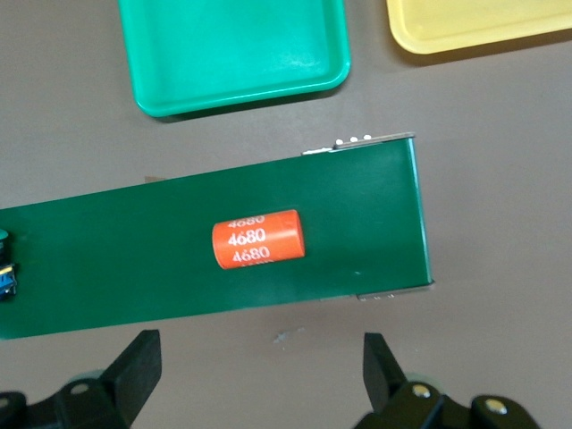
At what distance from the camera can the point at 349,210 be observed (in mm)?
351

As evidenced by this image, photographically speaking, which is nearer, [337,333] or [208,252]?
[208,252]

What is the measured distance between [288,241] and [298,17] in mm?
268

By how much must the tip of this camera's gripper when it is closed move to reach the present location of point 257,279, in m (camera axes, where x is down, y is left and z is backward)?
(0.007, 0.021, -0.199)

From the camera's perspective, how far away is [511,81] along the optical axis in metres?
0.387

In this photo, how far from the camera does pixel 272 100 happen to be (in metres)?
0.414

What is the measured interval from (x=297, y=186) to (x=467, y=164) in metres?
0.208

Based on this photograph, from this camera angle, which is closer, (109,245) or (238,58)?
(109,245)

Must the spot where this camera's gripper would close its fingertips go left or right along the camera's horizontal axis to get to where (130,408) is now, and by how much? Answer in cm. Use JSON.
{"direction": "left", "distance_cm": 4.5}

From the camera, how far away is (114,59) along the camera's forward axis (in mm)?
426

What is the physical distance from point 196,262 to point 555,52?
456 millimetres

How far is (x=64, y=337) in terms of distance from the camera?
0.465 metres

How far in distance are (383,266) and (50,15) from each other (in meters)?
0.503

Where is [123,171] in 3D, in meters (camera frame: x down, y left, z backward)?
(-0.057, 0.210, -0.439)

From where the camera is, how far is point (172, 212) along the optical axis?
364mm

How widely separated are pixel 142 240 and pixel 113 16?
0.930 feet

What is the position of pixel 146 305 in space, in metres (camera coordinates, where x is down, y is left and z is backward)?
(0.097, 0.155, -0.375)

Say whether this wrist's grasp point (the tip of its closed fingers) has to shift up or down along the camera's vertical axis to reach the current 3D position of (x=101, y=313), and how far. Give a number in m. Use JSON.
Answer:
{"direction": "down", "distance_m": 0.048}

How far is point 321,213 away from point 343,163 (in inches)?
2.16

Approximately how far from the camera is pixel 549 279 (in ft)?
1.326

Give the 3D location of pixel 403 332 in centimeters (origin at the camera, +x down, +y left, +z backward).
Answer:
(14.3, -14.2, -42.6)

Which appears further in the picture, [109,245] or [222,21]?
[222,21]

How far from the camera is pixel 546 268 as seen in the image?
15.88 inches

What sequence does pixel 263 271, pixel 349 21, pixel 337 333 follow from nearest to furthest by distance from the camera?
pixel 263 271 → pixel 349 21 → pixel 337 333

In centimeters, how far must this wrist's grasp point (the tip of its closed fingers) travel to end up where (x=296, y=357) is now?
30.4

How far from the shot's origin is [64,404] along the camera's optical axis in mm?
99

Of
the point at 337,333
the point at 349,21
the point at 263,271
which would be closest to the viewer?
the point at 263,271
